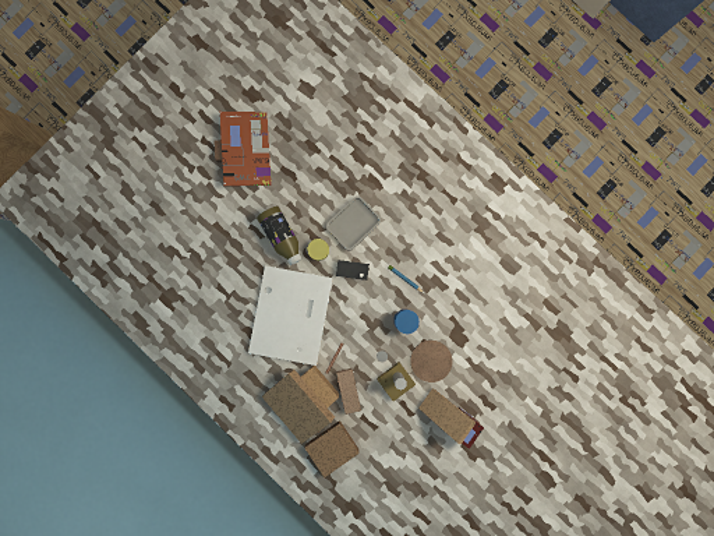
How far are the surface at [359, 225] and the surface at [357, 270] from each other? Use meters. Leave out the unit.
0.10

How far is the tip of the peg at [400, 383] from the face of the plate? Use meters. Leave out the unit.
0.07

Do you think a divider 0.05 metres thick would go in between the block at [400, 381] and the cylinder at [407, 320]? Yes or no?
Yes

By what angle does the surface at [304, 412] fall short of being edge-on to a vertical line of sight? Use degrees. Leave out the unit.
62

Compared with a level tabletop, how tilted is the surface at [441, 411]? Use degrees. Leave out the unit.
45

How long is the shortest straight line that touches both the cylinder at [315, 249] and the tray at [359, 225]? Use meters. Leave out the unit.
0.02

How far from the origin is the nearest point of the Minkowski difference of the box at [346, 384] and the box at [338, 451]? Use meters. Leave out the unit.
0.02

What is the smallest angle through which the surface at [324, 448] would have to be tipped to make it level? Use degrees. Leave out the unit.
0

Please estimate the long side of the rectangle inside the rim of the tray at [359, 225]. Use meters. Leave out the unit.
0.10

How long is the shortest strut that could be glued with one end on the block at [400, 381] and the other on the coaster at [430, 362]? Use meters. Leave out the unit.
0.01

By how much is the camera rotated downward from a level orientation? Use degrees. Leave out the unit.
87

